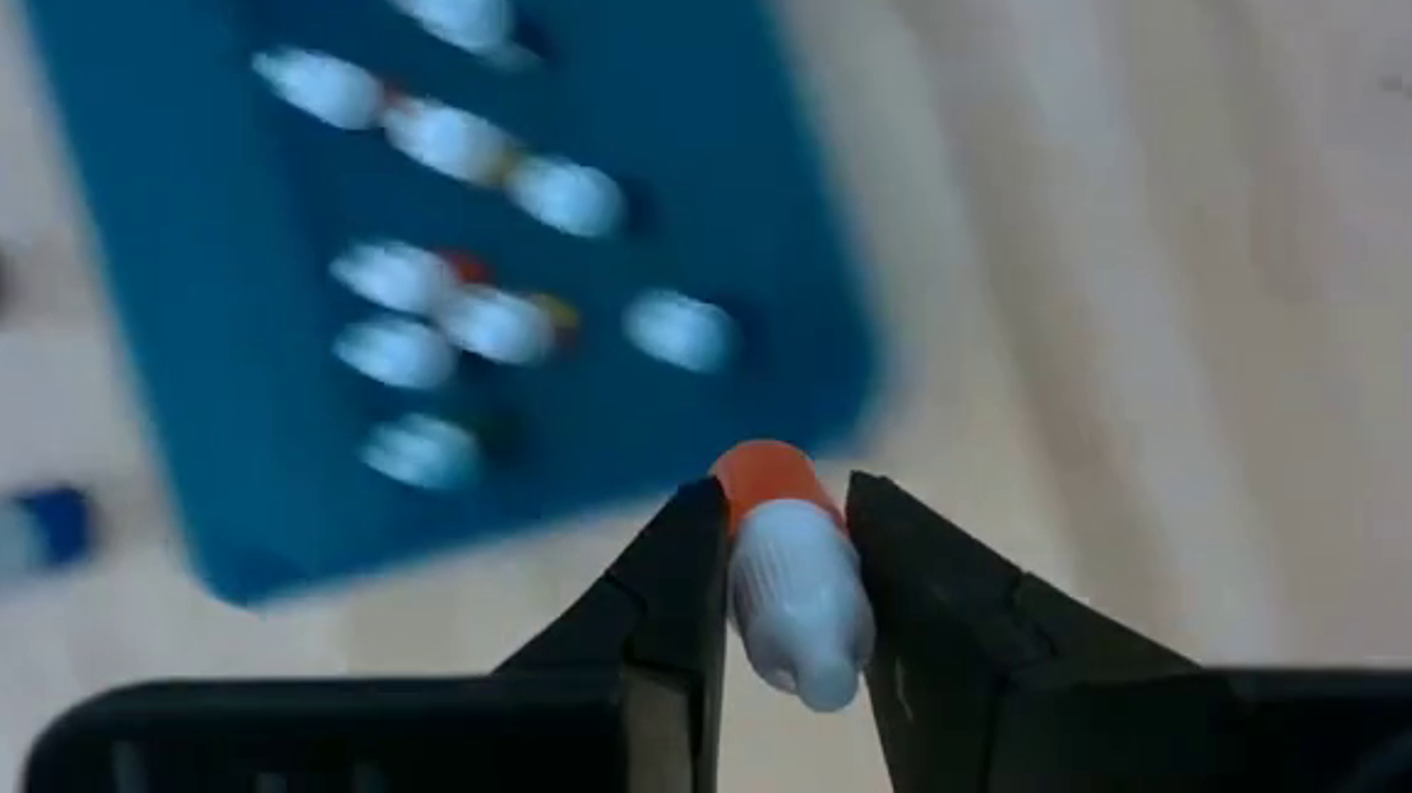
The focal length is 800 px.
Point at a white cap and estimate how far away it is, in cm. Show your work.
Location: (789, 578)
Edge pixels: (772, 503), (827, 711)
Span in pixels = √((827 − 772)² + (711 − 503)²) = 215 px
Real span ≈ 2.4 cm
Distance from the camera = focal length × real span ÷ span in pixels = 800 × 2.4 ÷ 215 = 8.9 cm
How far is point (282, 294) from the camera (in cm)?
26.1
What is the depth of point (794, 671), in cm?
8.2
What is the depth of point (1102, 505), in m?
0.22
